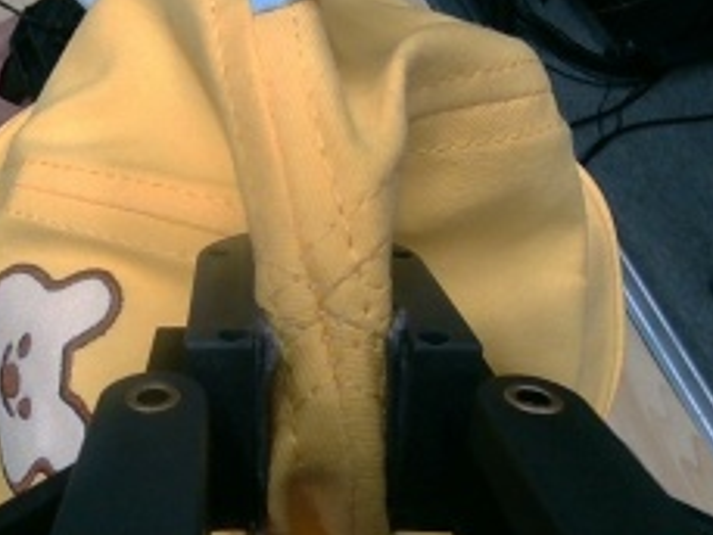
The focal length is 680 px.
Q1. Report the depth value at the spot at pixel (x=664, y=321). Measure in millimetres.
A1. It's about 1434 millimetres away.

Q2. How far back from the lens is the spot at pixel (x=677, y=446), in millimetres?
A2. Maybe 532 millimetres.

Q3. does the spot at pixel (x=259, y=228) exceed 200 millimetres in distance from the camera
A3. Nope

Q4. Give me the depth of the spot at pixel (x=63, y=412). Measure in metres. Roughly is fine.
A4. Estimated at 0.11 metres.

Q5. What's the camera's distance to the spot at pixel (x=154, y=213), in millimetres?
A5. The spot at pixel (x=154, y=213) sits about 119 millimetres away.

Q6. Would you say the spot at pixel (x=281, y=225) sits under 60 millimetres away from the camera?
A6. Nope

